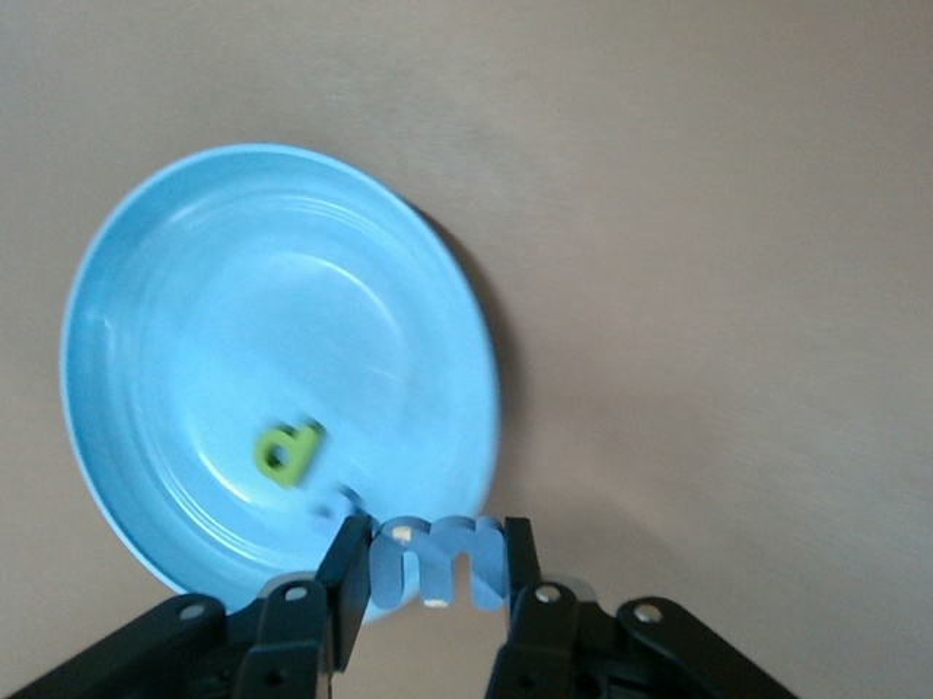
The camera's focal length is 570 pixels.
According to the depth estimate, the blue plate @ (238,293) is 24.4cm from the camera.
